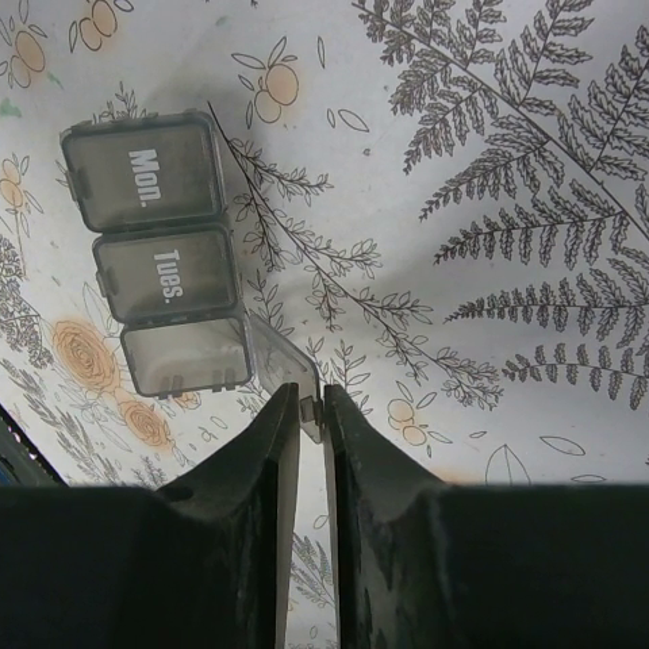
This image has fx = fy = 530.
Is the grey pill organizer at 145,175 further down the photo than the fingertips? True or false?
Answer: False.
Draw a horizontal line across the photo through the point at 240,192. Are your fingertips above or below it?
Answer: Below.
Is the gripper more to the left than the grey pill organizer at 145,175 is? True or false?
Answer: False.
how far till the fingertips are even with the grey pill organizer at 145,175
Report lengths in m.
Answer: 0.040
